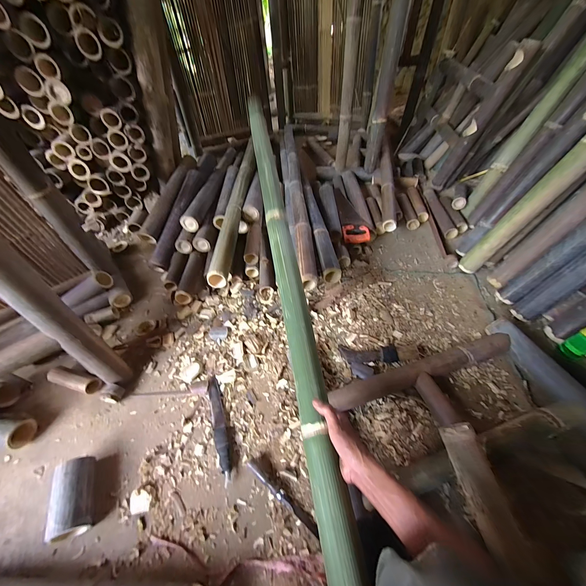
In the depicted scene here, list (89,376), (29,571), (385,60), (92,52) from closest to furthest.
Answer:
(29,571) → (89,376) → (92,52) → (385,60)

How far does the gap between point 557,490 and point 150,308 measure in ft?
4.125

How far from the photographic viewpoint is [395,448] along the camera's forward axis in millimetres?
634

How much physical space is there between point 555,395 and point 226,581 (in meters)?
0.885

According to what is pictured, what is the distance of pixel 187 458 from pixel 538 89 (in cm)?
192.7

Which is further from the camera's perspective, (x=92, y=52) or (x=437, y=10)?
(x=437, y=10)

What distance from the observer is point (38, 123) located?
0.990 metres

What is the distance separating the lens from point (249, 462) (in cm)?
62.9

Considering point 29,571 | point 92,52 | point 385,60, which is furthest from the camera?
point 385,60

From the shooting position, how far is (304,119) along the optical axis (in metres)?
2.046

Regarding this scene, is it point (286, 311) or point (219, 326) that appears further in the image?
point (219, 326)

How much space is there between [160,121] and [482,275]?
1.450 m

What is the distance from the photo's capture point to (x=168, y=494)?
1.960 ft

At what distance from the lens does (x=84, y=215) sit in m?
1.220

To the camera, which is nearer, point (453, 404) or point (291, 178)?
point (453, 404)

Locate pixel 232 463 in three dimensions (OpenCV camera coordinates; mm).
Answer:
(-153, 430, 634)

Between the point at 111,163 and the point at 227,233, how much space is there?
2.256 ft

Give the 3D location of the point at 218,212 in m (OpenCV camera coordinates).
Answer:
(-0.329, -0.353, 1.106)

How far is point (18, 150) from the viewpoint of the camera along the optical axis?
720 millimetres

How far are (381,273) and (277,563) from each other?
34.95 inches

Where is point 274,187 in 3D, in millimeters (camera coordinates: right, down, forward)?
(-60, -341, 812)

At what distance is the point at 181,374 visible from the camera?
0.789 m

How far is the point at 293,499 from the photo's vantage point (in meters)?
0.577
